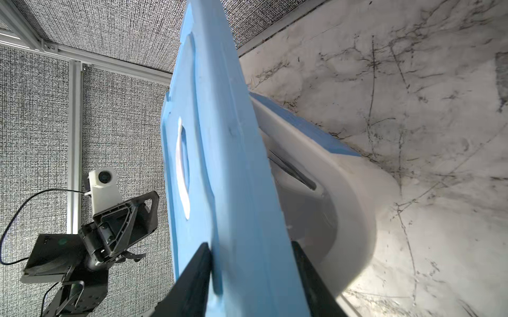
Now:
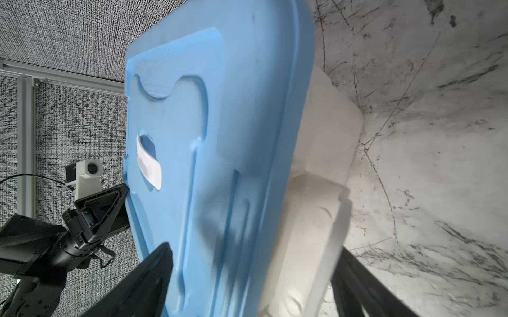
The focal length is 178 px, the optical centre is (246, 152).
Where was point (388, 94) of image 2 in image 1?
[434, 166]
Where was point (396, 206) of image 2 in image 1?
[420, 272]
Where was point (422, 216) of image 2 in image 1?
[445, 290]
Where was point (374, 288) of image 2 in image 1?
on the gripper
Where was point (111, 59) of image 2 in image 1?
[150, 50]
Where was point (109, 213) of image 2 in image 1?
moved
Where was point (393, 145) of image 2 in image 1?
[428, 216]
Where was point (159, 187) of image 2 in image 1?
moved
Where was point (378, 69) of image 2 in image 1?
[428, 138]
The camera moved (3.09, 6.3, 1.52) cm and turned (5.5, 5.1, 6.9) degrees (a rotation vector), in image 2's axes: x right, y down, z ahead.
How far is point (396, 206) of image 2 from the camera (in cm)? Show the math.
Match in image 1: (420, 272)
Lens distortion: small, but non-square pixels can throw off triangulation
Depth by eye ≈ 17.3 cm
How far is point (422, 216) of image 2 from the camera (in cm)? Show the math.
Match in image 1: (445, 290)
Lens distortion: small, but non-square pixels can throw off triangulation
Depth by eye ≈ 15.9 cm
